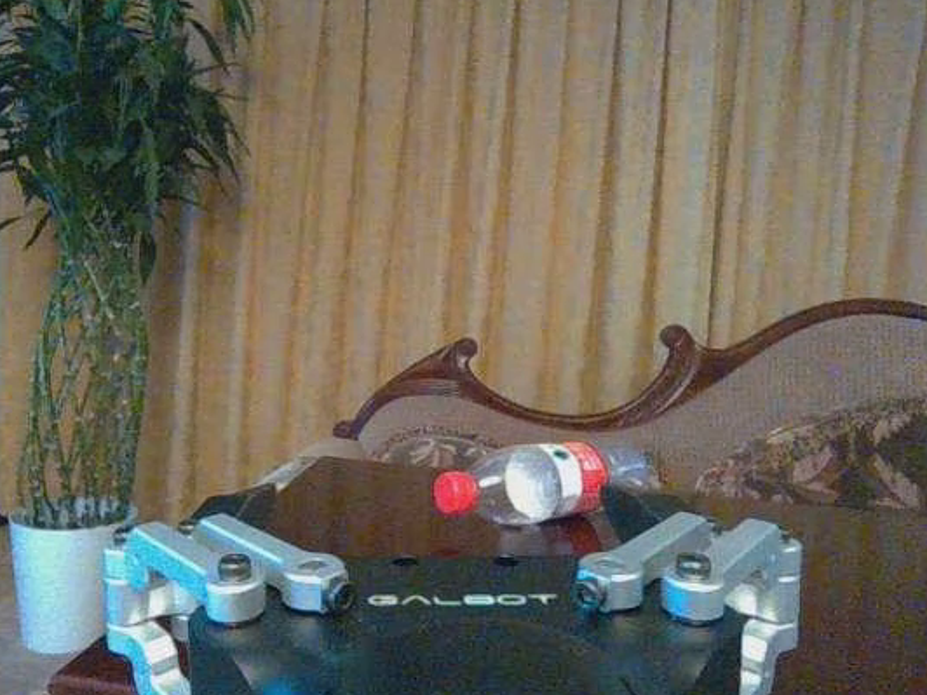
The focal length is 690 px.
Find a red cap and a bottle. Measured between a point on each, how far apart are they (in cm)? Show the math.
Red cap: at (455, 486), depth ≈ 51.0 cm
Bottle: at (525, 485), depth ≈ 55.8 cm
Offset in the image plane ≈ 6.1 cm
Depth offset = 55.8 − 51.0 = 4.8 cm
Straight-line distance = √(offset in the image plane² + depth offset²) = √(6.1² + 4.8²) = 7.8 cm
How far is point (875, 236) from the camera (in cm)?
225.2
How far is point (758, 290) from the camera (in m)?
2.328
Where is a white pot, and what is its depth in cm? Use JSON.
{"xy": [56, 563], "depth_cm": 177.1}
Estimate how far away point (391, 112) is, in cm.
241.9
